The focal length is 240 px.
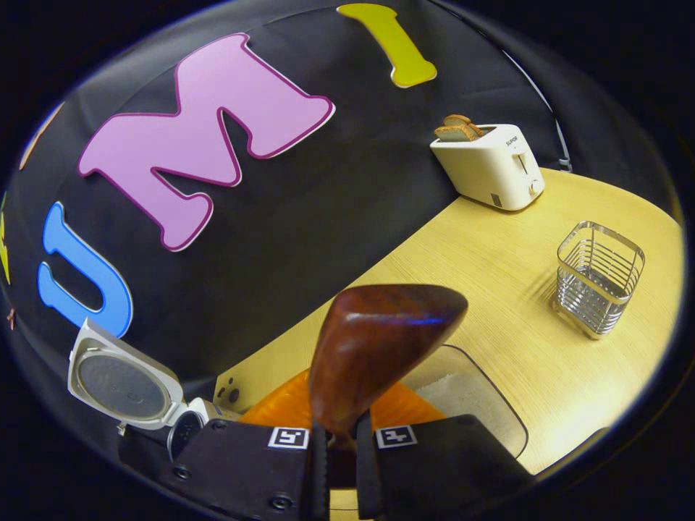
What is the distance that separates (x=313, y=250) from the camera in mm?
442

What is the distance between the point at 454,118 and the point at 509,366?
1.632 feet

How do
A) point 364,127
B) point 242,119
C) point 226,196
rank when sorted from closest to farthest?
point 242,119, point 226,196, point 364,127

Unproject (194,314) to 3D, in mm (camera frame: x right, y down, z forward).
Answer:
(-312, 124, 393)

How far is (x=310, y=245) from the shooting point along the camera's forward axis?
433mm

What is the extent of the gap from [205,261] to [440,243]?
1.482ft

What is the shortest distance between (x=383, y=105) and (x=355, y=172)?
0.163 metres

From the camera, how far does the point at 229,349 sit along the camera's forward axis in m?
0.498

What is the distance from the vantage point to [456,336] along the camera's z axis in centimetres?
29.4

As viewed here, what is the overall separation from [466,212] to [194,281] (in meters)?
0.581

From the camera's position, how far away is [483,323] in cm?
28.0

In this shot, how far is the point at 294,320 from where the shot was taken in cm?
53.4

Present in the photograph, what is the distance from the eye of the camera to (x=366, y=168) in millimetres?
396

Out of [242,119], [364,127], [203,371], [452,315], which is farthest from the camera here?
[203,371]

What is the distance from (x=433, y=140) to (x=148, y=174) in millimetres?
539

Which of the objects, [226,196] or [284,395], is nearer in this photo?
[284,395]

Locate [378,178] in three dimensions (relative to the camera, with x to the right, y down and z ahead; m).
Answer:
(0.060, -0.176, 0.416)

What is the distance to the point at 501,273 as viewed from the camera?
1.028ft

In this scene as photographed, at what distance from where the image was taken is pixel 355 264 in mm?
508

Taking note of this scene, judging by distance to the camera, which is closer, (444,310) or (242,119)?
(444,310)

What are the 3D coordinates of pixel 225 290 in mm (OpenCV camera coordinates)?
(-232, 64, 400)

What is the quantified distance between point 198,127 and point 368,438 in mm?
394

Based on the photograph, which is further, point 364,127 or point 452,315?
point 364,127
